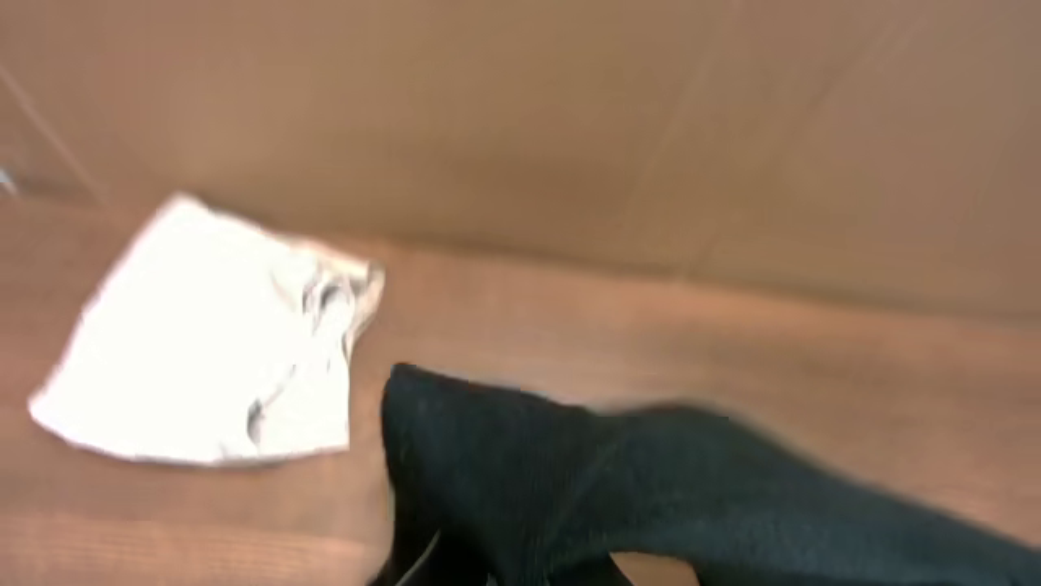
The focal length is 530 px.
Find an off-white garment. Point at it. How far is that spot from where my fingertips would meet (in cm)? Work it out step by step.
Where the fingertips would meet: pixel (517, 481), depth ~ 9.5 cm
Off-white garment: pixel (213, 352), depth ~ 55.8 cm
Ahead = object depth - fingertip depth = 55.8 - 9.5 = 46.3 cm
Right of the fingertips ~ -32.7 cm
Down from the fingertips ~ 2.8 cm
Straight-line distance = sqrt(ahead**2 + right**2 + down**2) = sqrt(46.3**2 + (-32.7)**2 + 2.8**2) = 56.8 cm
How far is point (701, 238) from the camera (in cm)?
70.6
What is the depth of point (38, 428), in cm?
52.5
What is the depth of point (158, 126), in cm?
57.1
